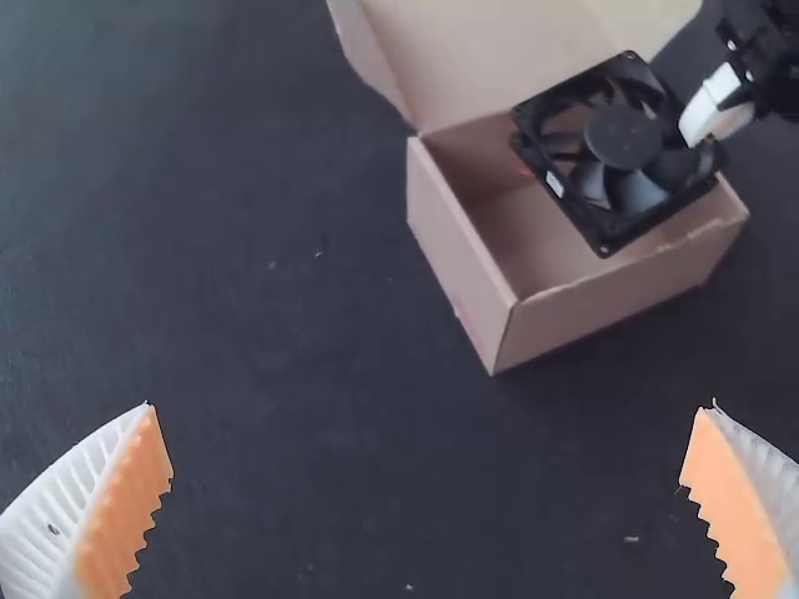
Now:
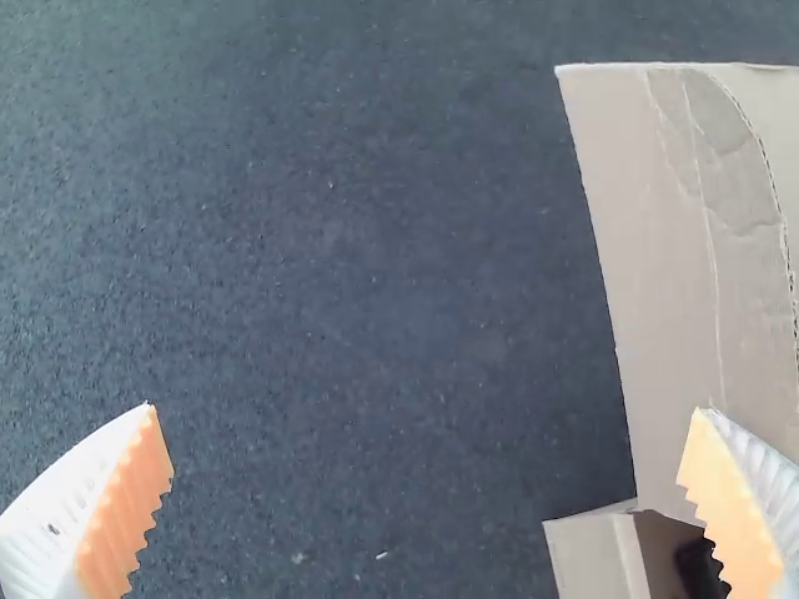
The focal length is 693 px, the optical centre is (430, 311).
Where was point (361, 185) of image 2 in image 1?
[283, 99]
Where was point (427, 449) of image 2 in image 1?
[336, 200]
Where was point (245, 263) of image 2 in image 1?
[226, 143]
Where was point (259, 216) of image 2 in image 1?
[230, 122]
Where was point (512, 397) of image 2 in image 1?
[378, 170]
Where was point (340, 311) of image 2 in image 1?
[280, 151]
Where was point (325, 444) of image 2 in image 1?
[280, 208]
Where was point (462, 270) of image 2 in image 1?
[342, 122]
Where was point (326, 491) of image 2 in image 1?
[284, 229]
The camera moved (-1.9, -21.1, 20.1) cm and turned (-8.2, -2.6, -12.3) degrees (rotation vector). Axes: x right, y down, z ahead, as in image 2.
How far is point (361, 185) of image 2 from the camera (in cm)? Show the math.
Match in image 1: (283, 99)
Lens distortion: too large to triangulate
Estimated depth ≈ 30.3 cm
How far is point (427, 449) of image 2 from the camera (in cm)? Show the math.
Match in image 1: (336, 200)
Lens distortion: small
Without the rotation = (336, 200) rotated by (8.2, 2.6, 12.3) degrees = (402, 82)
Parallax in y = 82 - 449 = -367 px
Pixels from centre = 82 - 311 = -229 px
Depth = (focal length × move down - pixels from centre × move ahead) / parallax = (693 × (-21.1) - (-229) × 20.1) / (-367) = (-14622.3 - (-4602.9)) / (-367) = -10019.4 / (-367) = 27.3 cm
